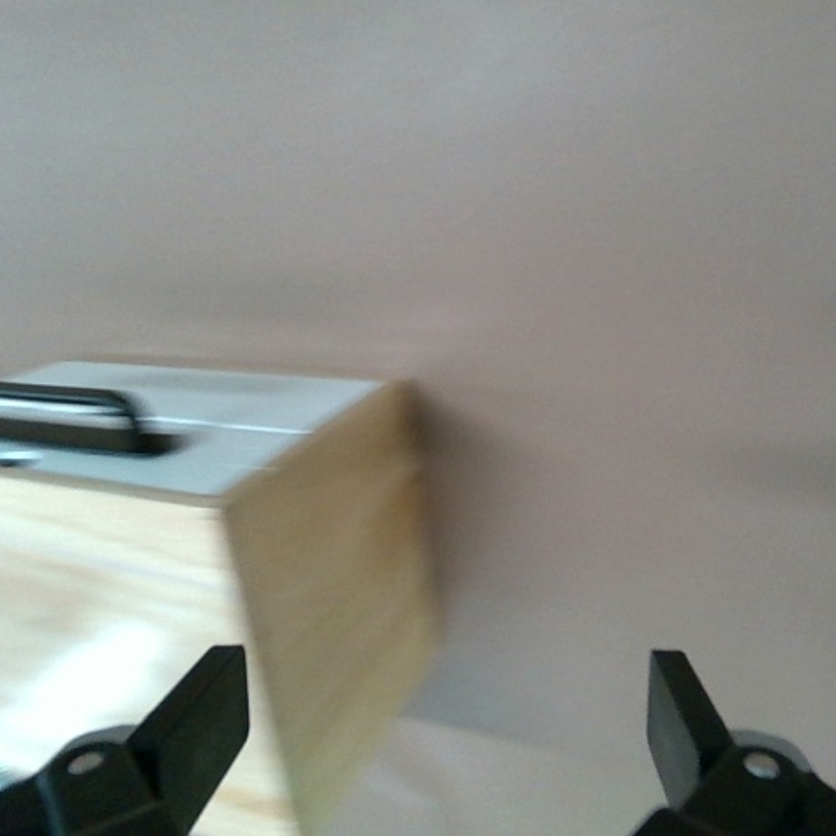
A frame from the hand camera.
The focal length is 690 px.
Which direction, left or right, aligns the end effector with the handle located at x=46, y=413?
Left.
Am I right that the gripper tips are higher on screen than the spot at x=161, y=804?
Yes.
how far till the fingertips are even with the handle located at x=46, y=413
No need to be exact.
264 millimetres.
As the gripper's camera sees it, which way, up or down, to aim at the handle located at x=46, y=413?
Up.
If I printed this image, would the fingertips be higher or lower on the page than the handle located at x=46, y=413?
Lower.
